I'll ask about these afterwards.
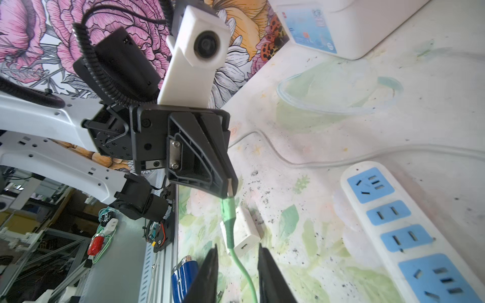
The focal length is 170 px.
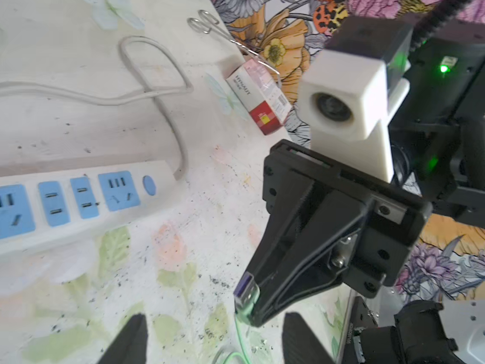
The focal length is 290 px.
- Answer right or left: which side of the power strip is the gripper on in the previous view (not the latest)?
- Left
